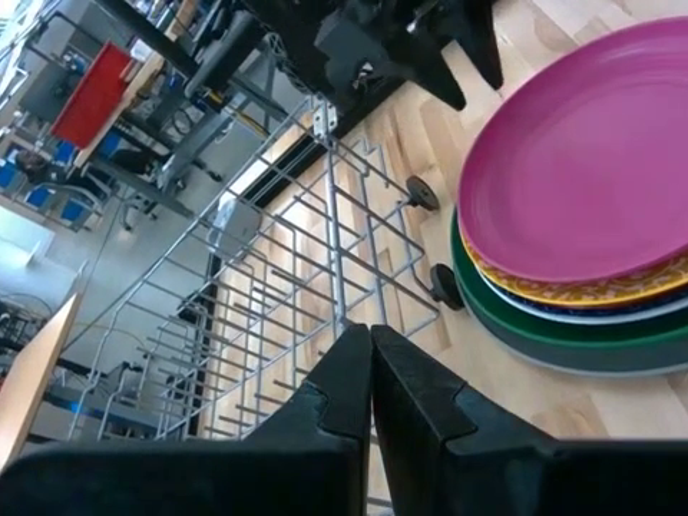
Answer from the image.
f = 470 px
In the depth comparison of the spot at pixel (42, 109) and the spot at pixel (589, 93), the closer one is the spot at pixel (589, 93).
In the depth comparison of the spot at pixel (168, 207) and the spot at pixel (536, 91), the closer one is the spot at pixel (536, 91).
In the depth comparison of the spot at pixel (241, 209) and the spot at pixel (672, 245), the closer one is the spot at pixel (672, 245).
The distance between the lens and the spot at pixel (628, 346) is 269 millimetres.
